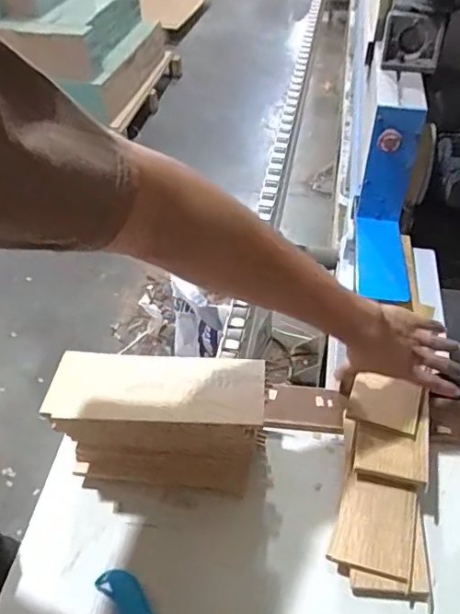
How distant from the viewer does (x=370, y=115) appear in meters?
0.884

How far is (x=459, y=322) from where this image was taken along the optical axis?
89.2 centimetres

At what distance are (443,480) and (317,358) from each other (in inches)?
44.79

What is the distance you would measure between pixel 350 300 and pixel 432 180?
21.95 inches

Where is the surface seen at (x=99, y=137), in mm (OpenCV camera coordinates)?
(-86, -112, 352)

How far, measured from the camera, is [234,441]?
23.61 inches

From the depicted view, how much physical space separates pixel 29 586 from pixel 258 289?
457mm

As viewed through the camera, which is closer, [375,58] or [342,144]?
[375,58]

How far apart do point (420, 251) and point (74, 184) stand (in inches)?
31.29

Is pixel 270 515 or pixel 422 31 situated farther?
pixel 422 31

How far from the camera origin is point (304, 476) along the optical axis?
2.319ft

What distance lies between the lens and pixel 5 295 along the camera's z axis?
7.111 ft

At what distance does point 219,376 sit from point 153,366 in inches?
3.26

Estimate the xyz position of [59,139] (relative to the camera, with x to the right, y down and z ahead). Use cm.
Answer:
(-10.4, -10.2, 32.8)

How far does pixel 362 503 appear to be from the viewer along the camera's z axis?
62.2cm

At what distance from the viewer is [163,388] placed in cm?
61.0

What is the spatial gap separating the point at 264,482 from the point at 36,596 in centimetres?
30.9

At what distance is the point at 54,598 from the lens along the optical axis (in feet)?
1.986

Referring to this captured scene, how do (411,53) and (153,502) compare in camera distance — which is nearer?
(153,502)

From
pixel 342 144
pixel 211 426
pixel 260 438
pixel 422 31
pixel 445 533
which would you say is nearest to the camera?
pixel 211 426

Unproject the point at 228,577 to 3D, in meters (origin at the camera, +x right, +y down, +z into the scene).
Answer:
(-0.001, 0.338, 0.625)

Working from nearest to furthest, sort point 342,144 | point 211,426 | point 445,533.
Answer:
point 211,426 < point 445,533 < point 342,144

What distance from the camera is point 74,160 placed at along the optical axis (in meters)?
0.331
